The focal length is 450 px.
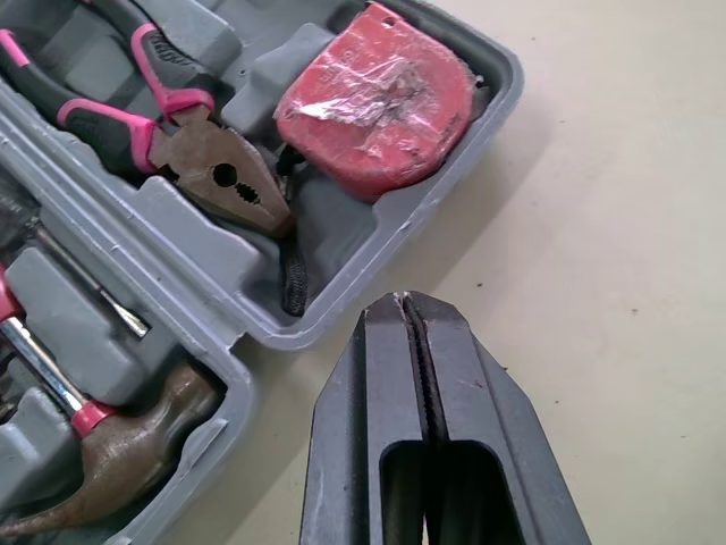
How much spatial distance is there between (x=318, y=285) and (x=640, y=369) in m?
0.098

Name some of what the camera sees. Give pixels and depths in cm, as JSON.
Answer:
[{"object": "pliers", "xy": [216, 170], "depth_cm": 14.9}, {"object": "tape measure", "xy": [376, 101], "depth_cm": 13.6}]

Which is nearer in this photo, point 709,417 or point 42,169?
point 709,417

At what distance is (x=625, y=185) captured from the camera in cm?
13.6

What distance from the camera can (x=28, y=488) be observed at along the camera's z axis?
0.140 meters

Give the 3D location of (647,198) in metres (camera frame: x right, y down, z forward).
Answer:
(0.087, -0.023, 0.135)

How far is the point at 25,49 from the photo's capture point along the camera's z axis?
178mm

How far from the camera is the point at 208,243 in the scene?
143 mm

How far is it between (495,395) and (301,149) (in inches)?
4.06

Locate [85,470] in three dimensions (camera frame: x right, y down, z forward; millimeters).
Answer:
(-86, 61, 136)

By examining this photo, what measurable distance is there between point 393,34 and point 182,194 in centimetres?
8.8

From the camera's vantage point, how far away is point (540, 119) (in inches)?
5.66

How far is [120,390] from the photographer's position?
0.142 meters

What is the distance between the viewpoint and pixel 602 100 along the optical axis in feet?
0.465

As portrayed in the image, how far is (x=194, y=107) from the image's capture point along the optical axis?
157mm

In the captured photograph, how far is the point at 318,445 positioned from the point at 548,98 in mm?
135

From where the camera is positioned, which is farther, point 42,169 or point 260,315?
point 42,169
